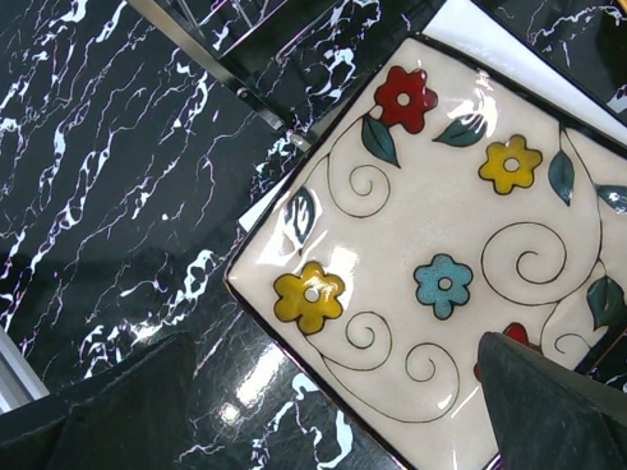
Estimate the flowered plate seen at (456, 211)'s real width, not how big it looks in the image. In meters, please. 0.208 m.
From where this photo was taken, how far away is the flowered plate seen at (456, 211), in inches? 11.8 in.
